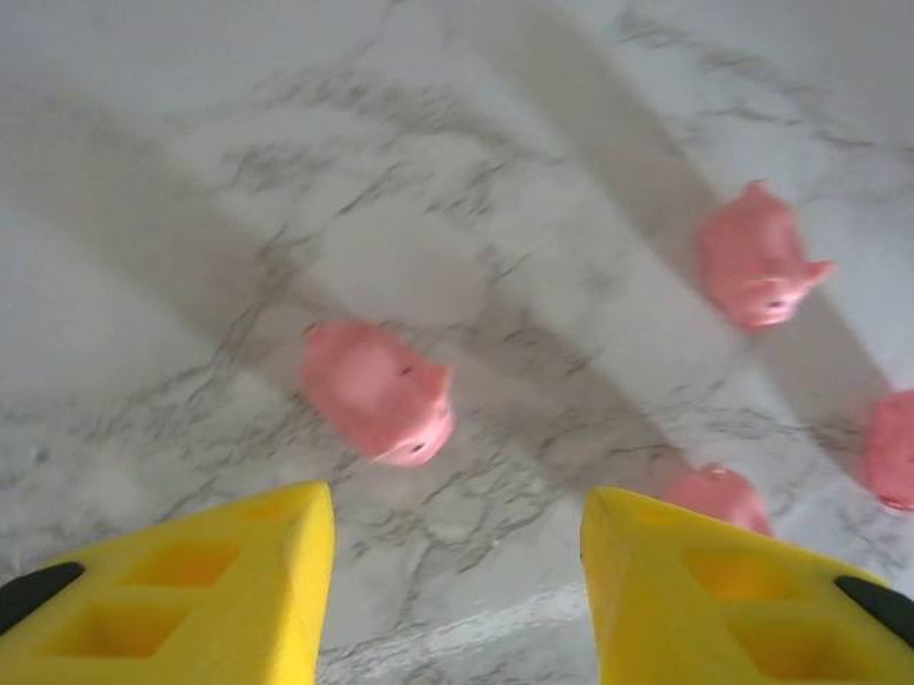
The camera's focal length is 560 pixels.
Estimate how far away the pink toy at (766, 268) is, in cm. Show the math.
Real span ≈ 4.1 cm
Opposite edges: (713, 216), (799, 301)
Span in pixels = √((799 - 713)² + (301 - 216)²) = 121 px
Distance from the camera = focal length × real span / span in pixels = 560 × 4.1 / 121 = 19.0 cm
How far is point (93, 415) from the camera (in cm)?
14.7
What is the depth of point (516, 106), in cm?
19.3
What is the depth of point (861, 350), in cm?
22.1
